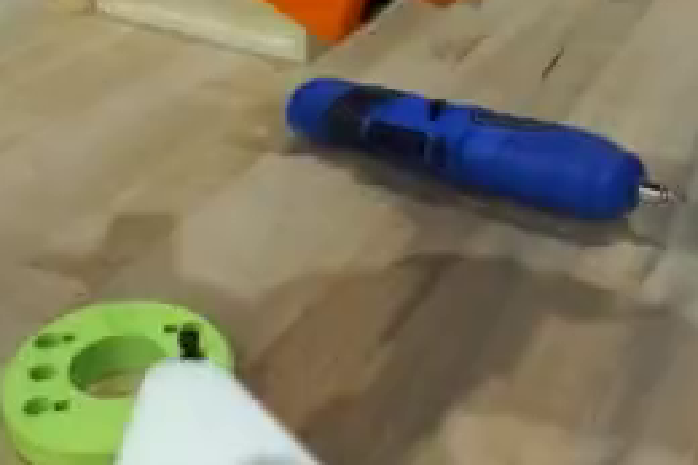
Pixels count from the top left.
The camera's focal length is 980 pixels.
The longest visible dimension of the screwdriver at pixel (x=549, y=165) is 222 mm.
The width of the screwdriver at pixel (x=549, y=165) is 40 mm.
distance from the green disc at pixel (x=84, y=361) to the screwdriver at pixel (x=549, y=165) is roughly 247 mm
